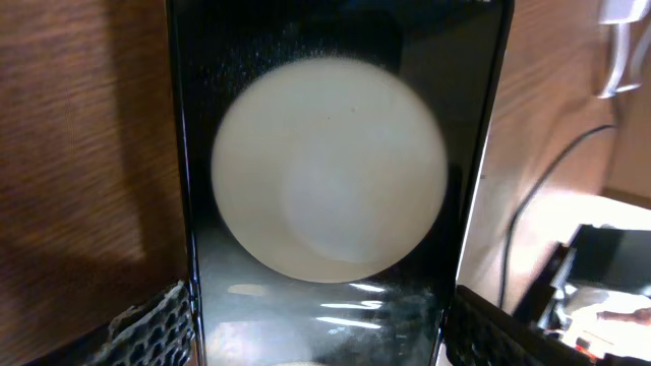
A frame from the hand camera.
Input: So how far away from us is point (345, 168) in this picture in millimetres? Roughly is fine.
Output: 87
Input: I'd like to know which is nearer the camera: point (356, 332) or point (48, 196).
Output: point (48, 196)
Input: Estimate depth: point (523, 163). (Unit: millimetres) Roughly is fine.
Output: 278
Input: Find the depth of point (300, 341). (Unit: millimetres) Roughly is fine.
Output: 99
